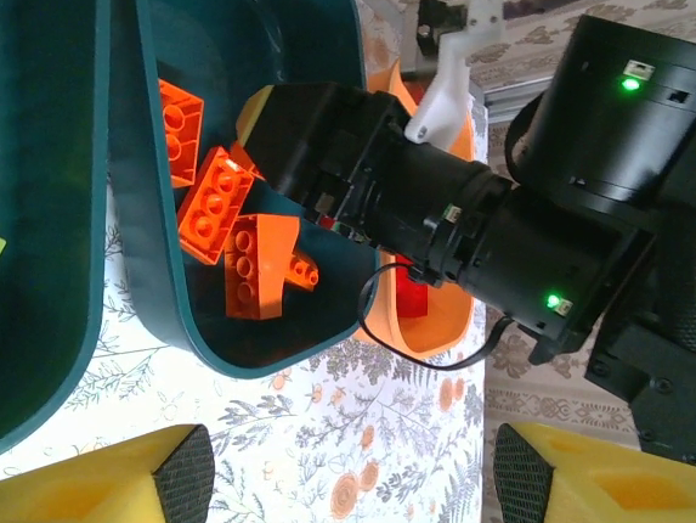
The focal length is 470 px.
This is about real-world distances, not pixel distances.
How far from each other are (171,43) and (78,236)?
0.15m

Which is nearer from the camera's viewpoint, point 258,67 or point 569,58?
point 569,58

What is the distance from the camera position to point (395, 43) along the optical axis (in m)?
0.49

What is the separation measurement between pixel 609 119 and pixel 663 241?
0.154ft

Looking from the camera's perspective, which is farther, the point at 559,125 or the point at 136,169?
the point at 136,169

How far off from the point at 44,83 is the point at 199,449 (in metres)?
0.18

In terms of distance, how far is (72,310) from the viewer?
0.568ft

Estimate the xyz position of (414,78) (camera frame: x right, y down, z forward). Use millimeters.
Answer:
(33, -90, 235)

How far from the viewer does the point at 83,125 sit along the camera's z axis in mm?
175

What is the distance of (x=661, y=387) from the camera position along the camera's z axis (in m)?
0.17

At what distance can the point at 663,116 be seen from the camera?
15.5cm

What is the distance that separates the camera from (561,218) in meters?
0.19

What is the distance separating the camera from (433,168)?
0.22 meters

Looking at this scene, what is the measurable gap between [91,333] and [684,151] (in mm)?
217

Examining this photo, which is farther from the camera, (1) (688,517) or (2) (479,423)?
(2) (479,423)

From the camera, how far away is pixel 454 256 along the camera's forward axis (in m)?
0.21

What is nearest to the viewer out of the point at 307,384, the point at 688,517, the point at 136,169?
the point at 688,517

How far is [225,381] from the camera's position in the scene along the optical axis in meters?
0.30

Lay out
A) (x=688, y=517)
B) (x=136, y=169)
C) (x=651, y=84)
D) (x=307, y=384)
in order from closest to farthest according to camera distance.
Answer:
(x=688, y=517) → (x=651, y=84) → (x=136, y=169) → (x=307, y=384)

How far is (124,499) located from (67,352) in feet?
0.42

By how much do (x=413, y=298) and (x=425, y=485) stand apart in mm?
230

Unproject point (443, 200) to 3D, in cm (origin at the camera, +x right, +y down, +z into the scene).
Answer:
(4.2, -2.7, 20.9)

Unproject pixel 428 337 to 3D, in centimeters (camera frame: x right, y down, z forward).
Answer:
(7.3, 7.0, 43.3)
